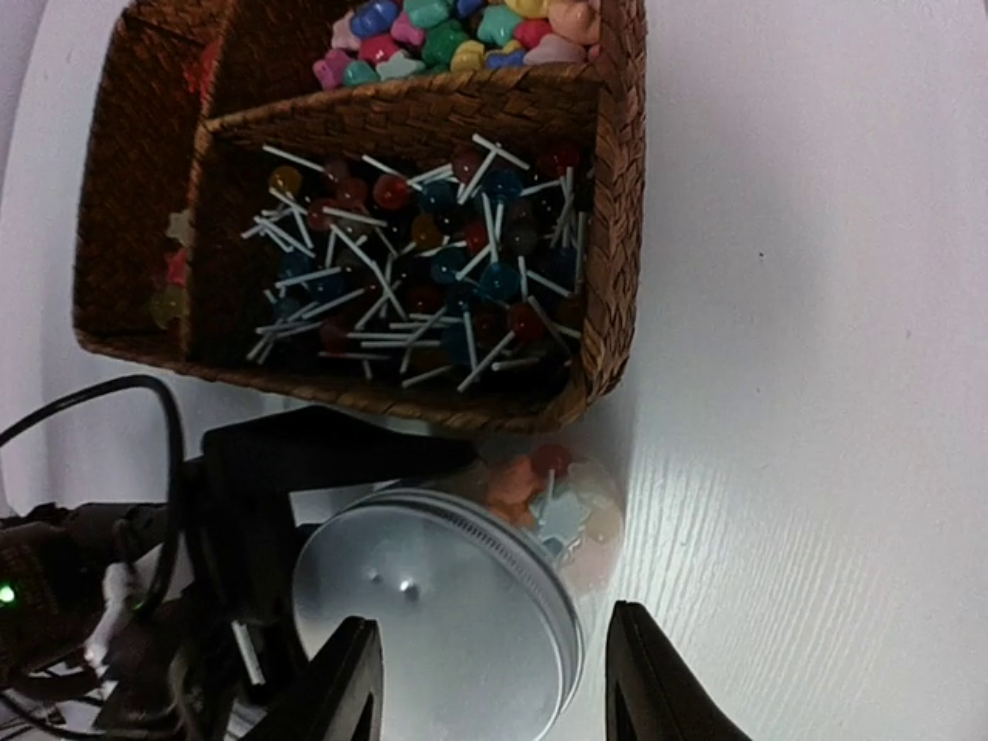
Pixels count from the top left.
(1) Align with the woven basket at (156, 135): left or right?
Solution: Left
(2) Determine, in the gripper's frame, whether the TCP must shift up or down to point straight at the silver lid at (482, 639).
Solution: Down
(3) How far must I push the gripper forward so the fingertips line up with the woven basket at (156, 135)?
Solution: 22.2 centimetres
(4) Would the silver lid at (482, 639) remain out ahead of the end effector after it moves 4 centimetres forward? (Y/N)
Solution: N
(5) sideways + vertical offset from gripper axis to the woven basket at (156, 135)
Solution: Left 18.5 centimetres; up 10.1 centimetres
